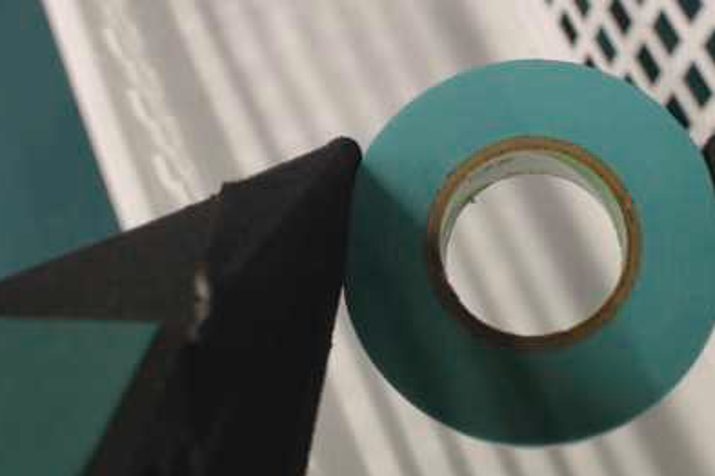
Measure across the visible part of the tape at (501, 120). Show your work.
Actual span ≈ 5.2 cm
Opposite edges: (534, 60), (534, 444)
Span in pixels = 444 − 60 = 384 px
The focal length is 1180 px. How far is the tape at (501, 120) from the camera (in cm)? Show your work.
Depth = focal length × actual span / span in pixels = 1180 × 5.2 / 384 = 16.0 cm
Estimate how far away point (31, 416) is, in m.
0.079
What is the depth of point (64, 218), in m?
0.325
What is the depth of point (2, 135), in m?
0.333
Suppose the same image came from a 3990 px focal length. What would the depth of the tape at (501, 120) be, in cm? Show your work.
Depth = focal length × actual span / span in pixels = 3990 × 5.2 / 384 = 54.0 cm
